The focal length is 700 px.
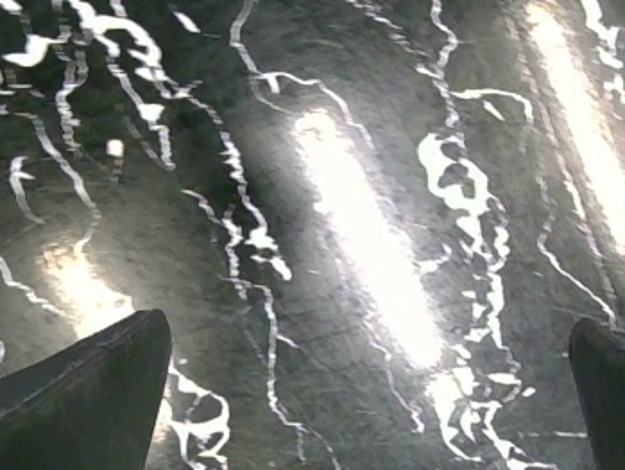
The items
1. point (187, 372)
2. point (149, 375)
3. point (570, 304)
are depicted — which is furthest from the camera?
point (570, 304)

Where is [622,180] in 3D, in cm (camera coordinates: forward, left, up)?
(33.4, -15.4, 2.7)

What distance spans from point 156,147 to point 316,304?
97 millimetres

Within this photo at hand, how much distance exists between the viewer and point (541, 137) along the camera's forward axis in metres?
0.324

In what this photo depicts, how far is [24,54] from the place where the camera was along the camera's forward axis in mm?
287

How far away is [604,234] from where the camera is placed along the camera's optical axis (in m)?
0.337

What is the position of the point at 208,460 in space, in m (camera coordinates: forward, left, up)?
(0.323, 0.047, -0.103)

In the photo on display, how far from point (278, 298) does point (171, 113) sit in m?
0.092

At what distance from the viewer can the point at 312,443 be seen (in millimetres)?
330

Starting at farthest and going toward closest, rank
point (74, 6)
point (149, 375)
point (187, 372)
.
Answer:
point (187, 372) → point (74, 6) → point (149, 375)

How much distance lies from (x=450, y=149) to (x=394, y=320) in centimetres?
8.3

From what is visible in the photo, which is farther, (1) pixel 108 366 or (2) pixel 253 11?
(2) pixel 253 11

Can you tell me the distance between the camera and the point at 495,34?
0.314m

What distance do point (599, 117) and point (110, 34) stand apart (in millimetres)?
224

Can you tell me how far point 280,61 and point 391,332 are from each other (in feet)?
0.435

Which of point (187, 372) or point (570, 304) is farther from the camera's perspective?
point (570, 304)

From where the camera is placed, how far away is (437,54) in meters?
0.311

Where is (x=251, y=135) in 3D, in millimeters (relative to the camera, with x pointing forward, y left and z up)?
(305, 26, 43)

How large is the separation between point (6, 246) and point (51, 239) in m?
0.017

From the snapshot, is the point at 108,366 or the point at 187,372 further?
the point at 187,372

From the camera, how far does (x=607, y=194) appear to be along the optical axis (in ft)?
1.095

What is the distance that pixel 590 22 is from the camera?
0.320m

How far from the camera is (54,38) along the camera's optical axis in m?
0.288
